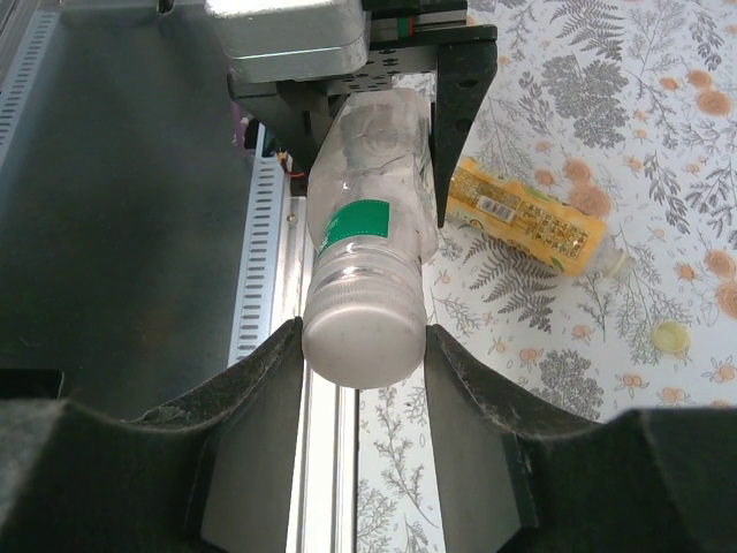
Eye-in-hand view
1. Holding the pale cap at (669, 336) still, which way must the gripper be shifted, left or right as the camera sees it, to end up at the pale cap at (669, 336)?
Right.
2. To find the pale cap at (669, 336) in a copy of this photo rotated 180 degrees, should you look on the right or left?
Left.
